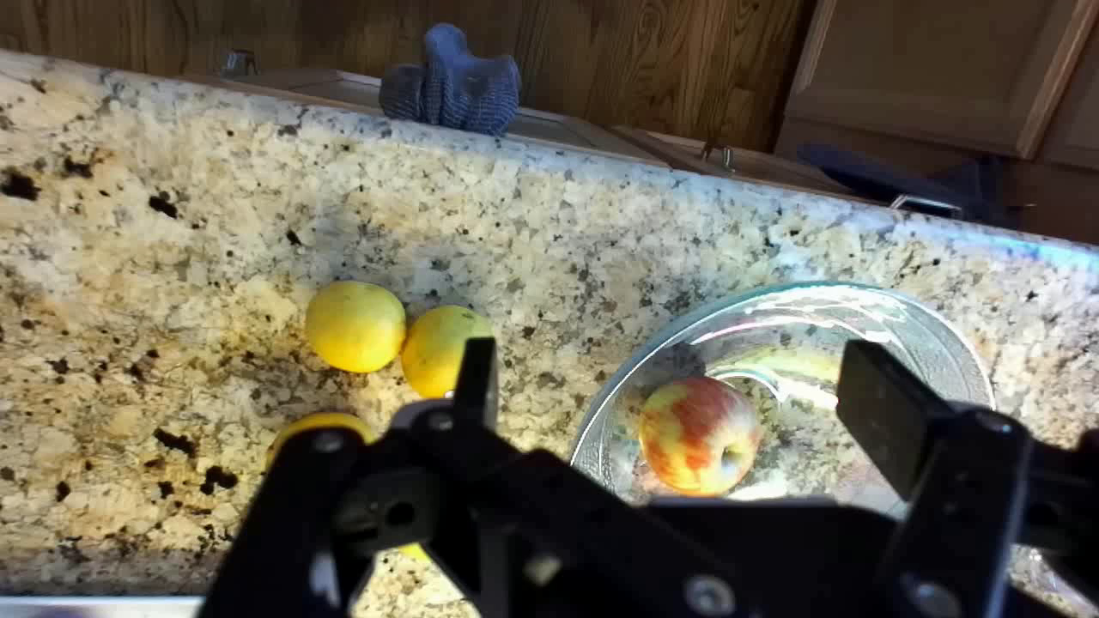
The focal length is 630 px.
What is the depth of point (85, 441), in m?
0.46
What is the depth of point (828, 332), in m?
0.50
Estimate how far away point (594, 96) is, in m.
1.69
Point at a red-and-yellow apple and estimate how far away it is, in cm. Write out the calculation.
Pixel: (699, 436)
Opposite edges: (639, 436), (759, 436)
Apparent size = 759 - 639 = 120 px
Real size ≈ 8.2 cm
Depth = focal length × real size / apparent size = 630 × 8.2 / 120 = 43.0 cm
